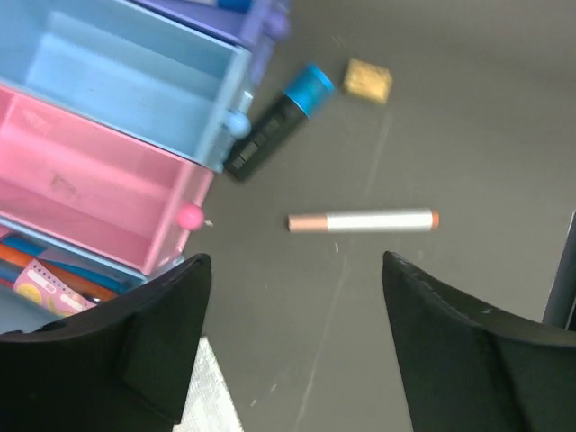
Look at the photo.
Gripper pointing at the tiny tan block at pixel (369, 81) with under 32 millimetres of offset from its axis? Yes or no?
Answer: no
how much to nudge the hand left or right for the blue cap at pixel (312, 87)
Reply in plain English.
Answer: The horizontal offset in the image from the tool tip to the blue cap at pixel (312, 87) is 13 millimetres right.
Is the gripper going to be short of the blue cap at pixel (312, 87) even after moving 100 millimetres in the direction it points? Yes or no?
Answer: yes
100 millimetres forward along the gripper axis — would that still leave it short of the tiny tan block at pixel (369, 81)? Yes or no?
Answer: yes
